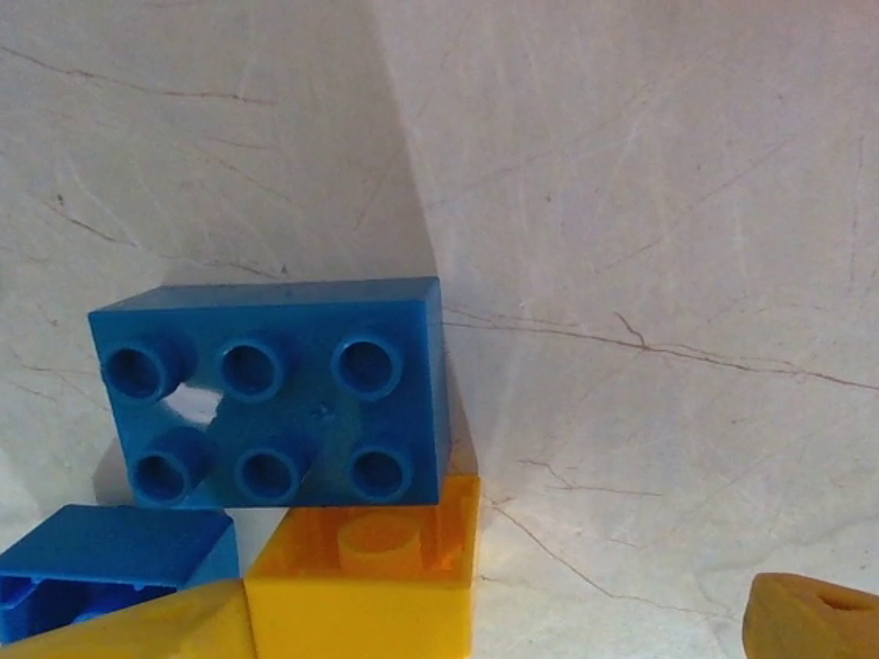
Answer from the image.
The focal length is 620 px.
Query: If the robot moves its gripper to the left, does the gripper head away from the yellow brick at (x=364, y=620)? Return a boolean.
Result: False
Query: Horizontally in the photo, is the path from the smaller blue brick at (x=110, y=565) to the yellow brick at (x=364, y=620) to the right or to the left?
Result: right
